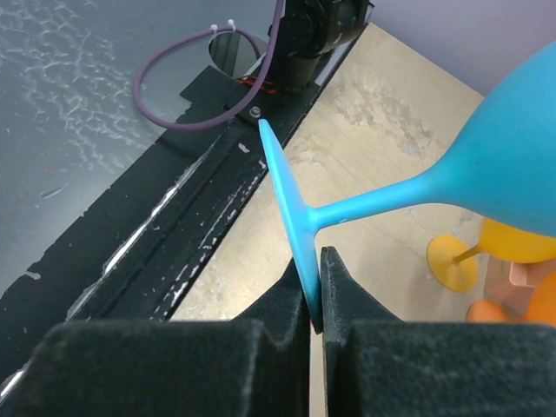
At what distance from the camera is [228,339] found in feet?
0.111

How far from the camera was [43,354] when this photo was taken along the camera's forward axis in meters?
0.035

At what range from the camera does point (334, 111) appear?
518 mm

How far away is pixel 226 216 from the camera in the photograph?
15.53 inches

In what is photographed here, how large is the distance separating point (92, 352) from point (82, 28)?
0.512 metres

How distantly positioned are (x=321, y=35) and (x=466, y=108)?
1.182 feet

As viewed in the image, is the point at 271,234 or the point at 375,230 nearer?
the point at 271,234

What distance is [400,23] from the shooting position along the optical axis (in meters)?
0.657

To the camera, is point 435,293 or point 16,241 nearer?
point 16,241

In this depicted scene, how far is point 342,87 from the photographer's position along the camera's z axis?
0.548 m

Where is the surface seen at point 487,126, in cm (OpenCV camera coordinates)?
(6.7, -2.6, 11.3)

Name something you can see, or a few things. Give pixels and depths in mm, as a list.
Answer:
- dark grey glossy floor (41,113): 389 mm

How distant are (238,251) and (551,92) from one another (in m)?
0.315

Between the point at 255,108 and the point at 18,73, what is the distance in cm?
23.6

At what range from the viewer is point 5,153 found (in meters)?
0.361

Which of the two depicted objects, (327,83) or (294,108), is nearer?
(294,108)

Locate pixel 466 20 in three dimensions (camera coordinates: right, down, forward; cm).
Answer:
(31.6, -31.6, 60.1)

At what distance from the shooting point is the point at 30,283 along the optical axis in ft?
1.037
